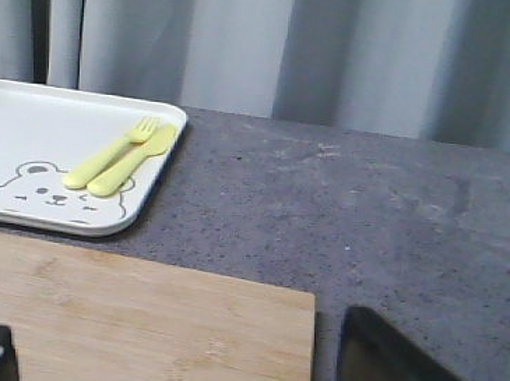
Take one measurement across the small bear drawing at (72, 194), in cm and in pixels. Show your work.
Physical size ≈ 10.0 cm
Endpoints: (6, 182), (123, 204)
Apparent size = √((123 − 6)² + (204 − 182)²) = 119 px
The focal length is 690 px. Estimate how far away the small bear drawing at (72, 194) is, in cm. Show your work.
Distance from the camera = focal length × physical size / apparent size = 690 × 10.0 / 119 = 58.0 cm
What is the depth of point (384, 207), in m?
0.588
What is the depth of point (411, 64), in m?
0.726
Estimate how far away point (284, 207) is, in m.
0.576
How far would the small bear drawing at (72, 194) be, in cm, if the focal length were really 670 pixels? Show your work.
Distance from the camera = focal length × physical size / apparent size = 670 × 10.0 / 119 = 56.3 cm
